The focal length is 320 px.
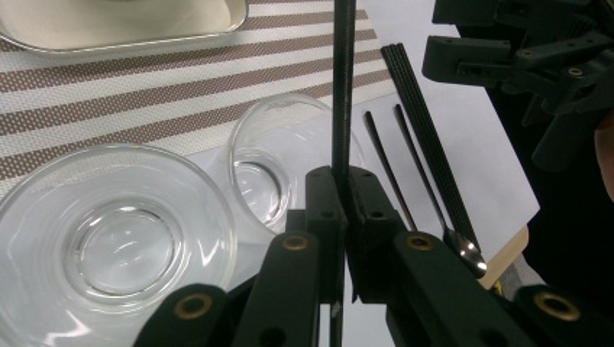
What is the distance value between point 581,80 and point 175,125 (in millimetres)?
218

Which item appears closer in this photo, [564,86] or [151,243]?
[564,86]

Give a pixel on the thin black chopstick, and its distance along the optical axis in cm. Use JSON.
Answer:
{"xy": [343, 87], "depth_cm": 9.2}

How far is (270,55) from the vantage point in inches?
10.02

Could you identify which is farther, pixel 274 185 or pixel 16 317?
pixel 274 185

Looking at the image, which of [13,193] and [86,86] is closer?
[13,193]

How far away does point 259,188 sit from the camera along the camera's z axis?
22.3 centimetres

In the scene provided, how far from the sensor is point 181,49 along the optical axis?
218 millimetres

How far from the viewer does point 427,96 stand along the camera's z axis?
35.0 cm

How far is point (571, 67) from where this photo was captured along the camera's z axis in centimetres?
14.0

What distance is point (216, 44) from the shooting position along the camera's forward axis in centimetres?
23.3

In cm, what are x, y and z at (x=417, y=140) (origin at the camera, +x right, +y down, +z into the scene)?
(11.4, -3.4, 32.4)

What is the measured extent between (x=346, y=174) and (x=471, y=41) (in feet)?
0.379

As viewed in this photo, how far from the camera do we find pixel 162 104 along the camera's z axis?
0.667 feet

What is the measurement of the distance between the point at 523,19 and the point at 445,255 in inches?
8.48

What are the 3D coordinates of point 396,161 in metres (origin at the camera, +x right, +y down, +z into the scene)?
(0.085, -0.012, 0.301)

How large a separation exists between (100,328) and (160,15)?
0.196 m

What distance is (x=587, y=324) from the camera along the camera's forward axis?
0.051 m

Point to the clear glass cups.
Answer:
[294, 162]
